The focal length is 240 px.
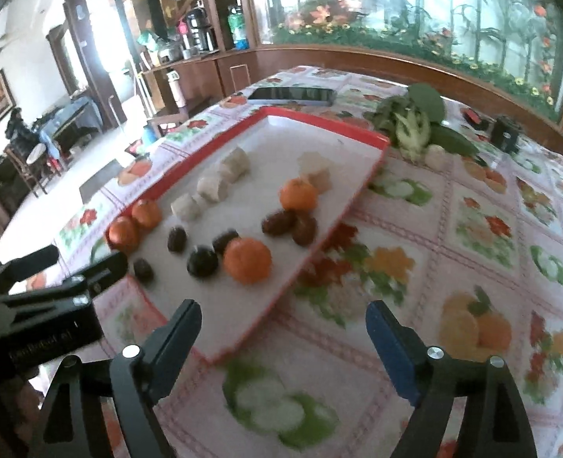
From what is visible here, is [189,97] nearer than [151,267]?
No

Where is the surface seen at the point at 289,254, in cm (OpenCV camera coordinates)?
(0.7, 2.2, 20.7)

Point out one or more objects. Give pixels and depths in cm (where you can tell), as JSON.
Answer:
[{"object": "red-rimmed tray", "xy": [365, 175]}, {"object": "dark phone", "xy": [292, 95], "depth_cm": 42.2}]

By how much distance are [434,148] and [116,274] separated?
1.141ft

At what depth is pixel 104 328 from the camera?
17.5 centimetres

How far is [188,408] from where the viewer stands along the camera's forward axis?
0.132 metres

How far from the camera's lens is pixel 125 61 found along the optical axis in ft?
9.080

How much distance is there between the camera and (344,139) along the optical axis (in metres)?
0.301

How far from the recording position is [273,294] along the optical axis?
0.608 feet

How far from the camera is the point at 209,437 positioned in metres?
0.117

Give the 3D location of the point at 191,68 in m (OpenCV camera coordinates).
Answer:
(-0.574, -1.037, 1.227)

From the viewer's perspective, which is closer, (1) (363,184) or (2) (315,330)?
(2) (315,330)

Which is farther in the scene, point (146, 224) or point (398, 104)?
point (398, 104)

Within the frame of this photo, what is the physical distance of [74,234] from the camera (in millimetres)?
257

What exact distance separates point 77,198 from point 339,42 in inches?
98.30

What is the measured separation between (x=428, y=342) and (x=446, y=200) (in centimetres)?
16.4

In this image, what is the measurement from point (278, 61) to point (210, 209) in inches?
51.09

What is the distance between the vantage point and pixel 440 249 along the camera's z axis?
192 mm
